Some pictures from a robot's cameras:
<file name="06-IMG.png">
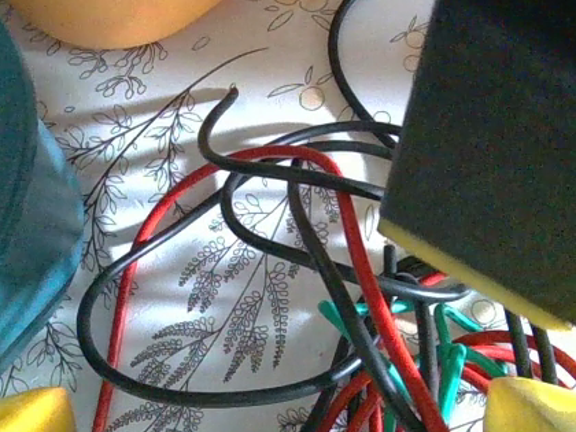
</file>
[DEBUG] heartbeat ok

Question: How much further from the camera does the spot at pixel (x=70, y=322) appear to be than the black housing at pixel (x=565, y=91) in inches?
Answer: My estimate is 3.9 in.

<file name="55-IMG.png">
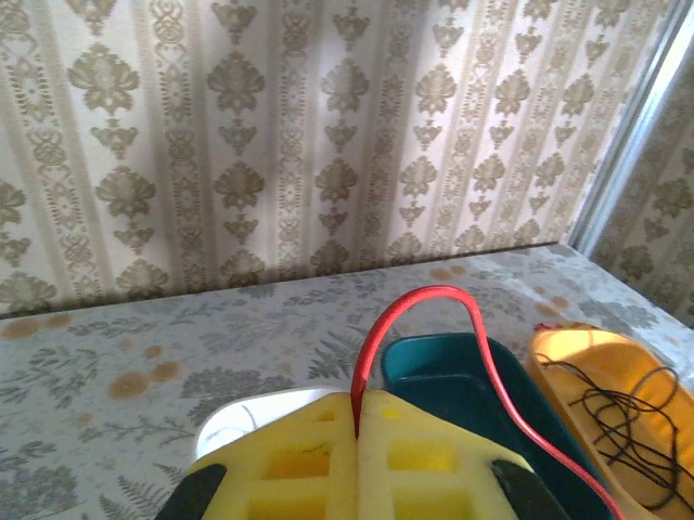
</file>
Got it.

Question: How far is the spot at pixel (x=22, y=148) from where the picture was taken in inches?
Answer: Somewhere near 18.3 in.

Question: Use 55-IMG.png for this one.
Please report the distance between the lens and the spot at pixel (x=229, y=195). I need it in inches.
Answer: It's 22.9 in away.

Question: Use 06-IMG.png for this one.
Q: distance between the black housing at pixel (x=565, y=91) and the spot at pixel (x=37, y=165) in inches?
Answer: My estimate is 3.6 in.

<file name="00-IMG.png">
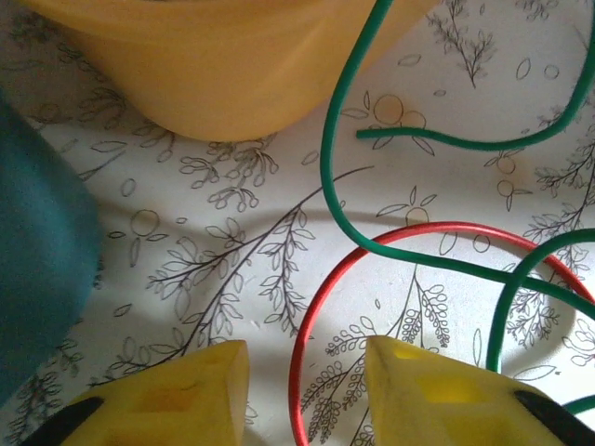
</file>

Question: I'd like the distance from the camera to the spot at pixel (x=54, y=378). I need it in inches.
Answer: It's 4.0 in away.

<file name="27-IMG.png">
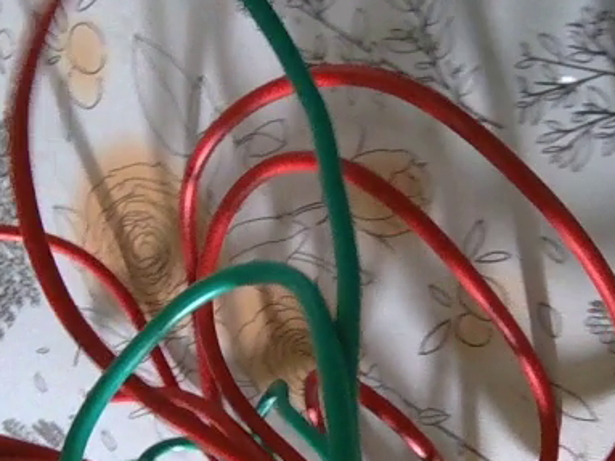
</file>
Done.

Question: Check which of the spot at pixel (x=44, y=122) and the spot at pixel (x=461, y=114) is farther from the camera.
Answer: The spot at pixel (x=44, y=122), it's more distant.

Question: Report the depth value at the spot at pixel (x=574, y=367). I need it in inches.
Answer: It's about 4.0 in away.

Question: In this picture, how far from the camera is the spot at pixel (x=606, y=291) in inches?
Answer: 3.8 in.

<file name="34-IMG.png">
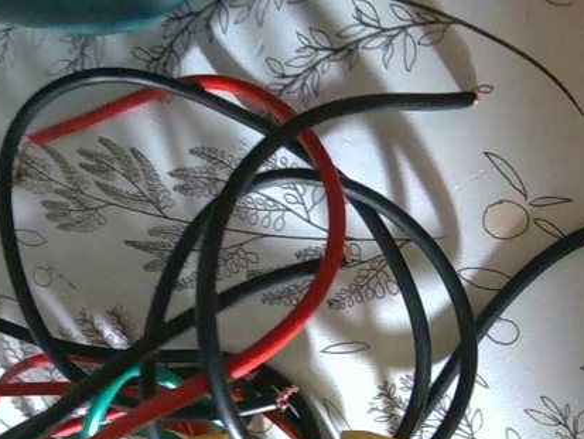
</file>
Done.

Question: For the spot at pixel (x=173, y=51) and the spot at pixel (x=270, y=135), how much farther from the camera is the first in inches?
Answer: By about 0.9 in.

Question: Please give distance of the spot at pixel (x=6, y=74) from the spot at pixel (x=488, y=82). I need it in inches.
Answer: Around 4.7 in.

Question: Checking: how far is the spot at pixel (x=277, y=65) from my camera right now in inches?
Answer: 4.8 in.

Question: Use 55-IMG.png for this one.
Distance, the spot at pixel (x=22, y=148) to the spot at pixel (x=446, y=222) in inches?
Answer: approx 24.1 in

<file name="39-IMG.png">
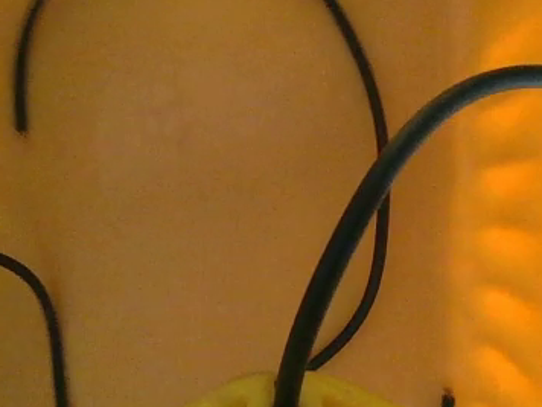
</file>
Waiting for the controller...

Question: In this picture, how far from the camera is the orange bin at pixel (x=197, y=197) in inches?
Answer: About 6.6 in from the camera.

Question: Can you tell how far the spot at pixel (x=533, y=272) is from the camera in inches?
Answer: About 4.8 in.

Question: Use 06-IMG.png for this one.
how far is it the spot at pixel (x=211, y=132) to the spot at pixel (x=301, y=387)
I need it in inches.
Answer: That's roughly 3.0 in.

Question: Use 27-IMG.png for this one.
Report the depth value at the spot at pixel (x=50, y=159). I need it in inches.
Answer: Maybe 6.0 in.

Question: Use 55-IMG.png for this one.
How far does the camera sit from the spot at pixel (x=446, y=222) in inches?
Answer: 29.8 in, roughly.

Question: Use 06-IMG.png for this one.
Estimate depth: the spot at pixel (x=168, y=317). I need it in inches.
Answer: About 5.9 in.

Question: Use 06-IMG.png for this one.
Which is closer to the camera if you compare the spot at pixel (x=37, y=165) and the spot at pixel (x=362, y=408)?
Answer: The spot at pixel (x=37, y=165) is closer to the camera.

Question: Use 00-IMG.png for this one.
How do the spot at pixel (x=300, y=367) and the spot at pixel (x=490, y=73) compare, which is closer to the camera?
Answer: It looks like the spot at pixel (x=300, y=367) is nearer.

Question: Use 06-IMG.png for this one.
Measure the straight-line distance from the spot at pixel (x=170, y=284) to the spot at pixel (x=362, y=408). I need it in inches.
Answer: Around 2.5 in, point to point.

